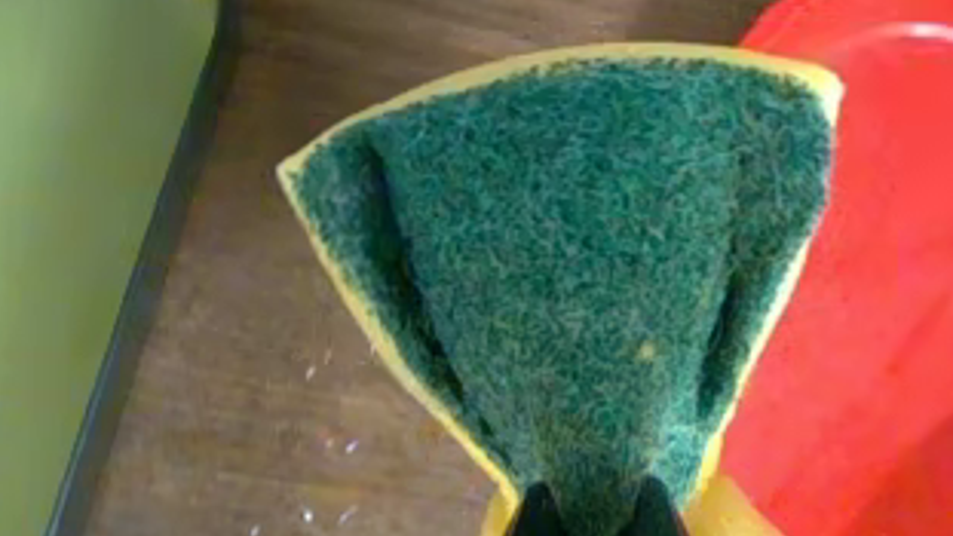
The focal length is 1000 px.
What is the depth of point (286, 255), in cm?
19.2
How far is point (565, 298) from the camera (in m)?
0.09
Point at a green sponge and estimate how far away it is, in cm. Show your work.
Pixel: (559, 212)
Edge pixels: (513, 63), (726, 421)
Size in pixels = sqrt((726 - 513)^2 + (421 - 63)^2) = 417 px
Physical size ≈ 4.0 cm
Distance from the camera = focal length * physical size / size in pixels = 1000 * 4.0 / 417 = 9.6 cm
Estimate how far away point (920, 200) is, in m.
0.20
